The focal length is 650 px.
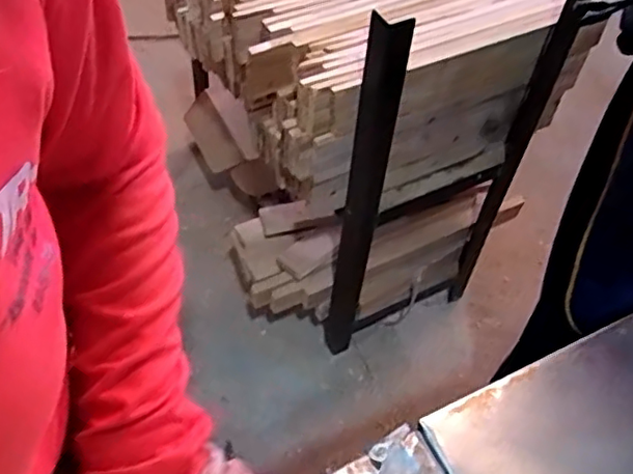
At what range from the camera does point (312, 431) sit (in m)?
1.242

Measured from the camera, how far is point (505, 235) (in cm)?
147.8

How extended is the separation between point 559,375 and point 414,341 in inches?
31.30

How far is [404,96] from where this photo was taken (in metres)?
0.895

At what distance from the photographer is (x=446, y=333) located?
1.362 meters

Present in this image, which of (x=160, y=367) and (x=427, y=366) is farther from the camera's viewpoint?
(x=427, y=366)

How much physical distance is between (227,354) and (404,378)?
0.357m

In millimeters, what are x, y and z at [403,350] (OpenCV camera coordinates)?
(177, 231, 1338)

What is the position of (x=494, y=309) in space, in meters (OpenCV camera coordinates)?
(0.400, 0.163, 1.471)

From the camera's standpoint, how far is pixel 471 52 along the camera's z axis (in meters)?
0.860

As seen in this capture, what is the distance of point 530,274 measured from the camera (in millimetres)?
1465

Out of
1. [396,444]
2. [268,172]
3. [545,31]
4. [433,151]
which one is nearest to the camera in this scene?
[396,444]

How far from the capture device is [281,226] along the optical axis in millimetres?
1242

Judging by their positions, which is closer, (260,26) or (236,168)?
(260,26)

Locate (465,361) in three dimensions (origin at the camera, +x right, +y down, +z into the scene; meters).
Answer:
(0.290, 0.242, 1.274)

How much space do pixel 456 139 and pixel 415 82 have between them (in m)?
0.171

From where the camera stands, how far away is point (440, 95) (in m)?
0.915

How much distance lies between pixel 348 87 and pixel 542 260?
82.7 centimetres

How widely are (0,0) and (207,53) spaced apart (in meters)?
0.992

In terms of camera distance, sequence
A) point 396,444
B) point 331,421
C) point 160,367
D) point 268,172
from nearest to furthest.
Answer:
1. point 160,367
2. point 396,444
3. point 331,421
4. point 268,172

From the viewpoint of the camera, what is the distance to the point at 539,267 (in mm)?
1485

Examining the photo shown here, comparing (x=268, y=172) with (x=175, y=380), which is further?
(x=268, y=172)

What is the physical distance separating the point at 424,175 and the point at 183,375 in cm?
71.0
